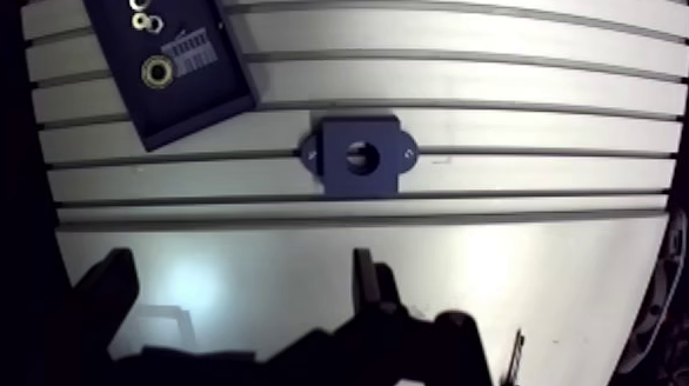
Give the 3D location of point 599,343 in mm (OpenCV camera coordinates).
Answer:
(382, 218, 566)

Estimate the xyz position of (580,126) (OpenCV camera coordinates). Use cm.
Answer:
(26.8, -7.7, 45.8)

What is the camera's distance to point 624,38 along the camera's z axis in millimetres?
419

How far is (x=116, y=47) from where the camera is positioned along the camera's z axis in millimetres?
399

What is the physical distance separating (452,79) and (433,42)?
42 millimetres

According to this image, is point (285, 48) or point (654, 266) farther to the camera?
point (654, 266)

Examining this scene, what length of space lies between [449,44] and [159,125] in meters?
0.304

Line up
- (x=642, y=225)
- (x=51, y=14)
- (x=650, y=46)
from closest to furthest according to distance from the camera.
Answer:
(x=51, y=14)
(x=650, y=46)
(x=642, y=225)

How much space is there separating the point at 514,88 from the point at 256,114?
268 mm

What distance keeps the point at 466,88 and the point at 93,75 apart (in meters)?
0.396

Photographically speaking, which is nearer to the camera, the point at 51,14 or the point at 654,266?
the point at 51,14

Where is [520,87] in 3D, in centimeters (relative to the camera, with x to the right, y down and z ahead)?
(18.6, -11.1, 44.2)

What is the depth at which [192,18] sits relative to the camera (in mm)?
397

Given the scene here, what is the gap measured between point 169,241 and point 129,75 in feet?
0.622

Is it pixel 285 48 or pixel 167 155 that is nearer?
pixel 285 48

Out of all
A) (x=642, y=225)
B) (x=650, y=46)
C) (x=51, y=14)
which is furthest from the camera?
(x=642, y=225)

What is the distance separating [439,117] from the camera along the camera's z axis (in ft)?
1.484

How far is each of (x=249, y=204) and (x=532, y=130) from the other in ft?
1.045

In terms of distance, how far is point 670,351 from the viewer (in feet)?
5.708

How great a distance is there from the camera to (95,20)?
373mm

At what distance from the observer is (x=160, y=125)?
0.432 metres

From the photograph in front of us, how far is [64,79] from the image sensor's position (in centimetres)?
42.1

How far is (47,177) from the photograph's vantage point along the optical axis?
1.502ft
